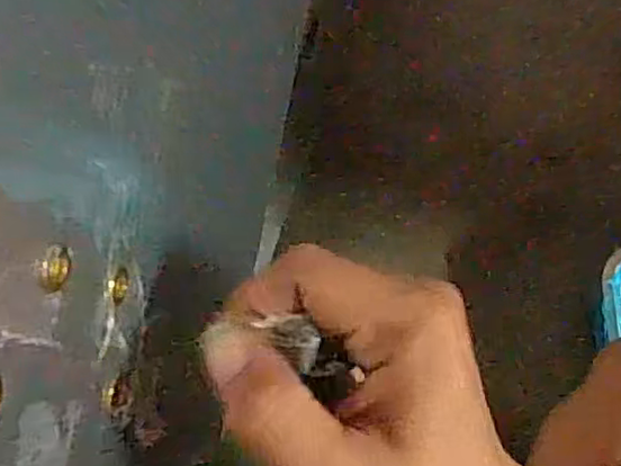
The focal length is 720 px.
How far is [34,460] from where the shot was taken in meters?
0.196

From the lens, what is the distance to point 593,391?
56.8cm

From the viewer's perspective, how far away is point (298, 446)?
20.1cm

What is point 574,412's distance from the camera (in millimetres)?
573

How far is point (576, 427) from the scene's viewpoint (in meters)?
0.569

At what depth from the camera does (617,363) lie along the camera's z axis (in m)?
0.565

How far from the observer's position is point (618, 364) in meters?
0.564

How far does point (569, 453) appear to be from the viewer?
56.7 centimetres
